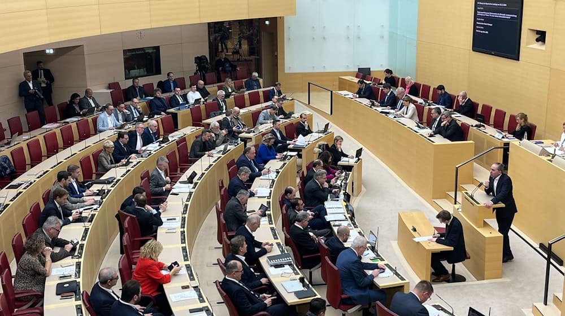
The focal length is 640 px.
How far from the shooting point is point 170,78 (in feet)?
63.2

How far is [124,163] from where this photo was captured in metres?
12.3

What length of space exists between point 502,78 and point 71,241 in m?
11.6

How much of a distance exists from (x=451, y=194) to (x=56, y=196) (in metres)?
7.84

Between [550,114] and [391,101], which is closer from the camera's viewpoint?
[550,114]

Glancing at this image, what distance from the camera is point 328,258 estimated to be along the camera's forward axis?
26.9 ft

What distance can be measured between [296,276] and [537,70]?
9.21 meters

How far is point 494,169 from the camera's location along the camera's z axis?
1045 centimetres

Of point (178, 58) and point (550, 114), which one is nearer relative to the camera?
point (550, 114)

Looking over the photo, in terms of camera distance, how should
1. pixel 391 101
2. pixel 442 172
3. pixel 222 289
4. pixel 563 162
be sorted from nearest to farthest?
pixel 222 289, pixel 563 162, pixel 442 172, pixel 391 101

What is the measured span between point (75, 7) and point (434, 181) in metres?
8.24

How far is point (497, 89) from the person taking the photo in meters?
16.3

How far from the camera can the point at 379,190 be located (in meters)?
14.3

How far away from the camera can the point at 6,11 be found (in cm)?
1074

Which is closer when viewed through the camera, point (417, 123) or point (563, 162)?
point (563, 162)

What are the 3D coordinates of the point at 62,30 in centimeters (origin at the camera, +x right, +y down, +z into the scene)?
(-437, -254, 1281)

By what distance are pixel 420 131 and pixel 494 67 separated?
3572mm

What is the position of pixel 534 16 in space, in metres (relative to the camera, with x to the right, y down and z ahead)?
(5.62, -3.16, 14.36)

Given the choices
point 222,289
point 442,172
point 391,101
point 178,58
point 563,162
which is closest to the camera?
point 222,289

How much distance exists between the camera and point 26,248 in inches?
298

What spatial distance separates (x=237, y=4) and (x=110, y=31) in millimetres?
5776

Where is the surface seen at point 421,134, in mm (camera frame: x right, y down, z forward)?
(3035, -523, 14023)

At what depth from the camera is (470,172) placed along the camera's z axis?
13.2 metres
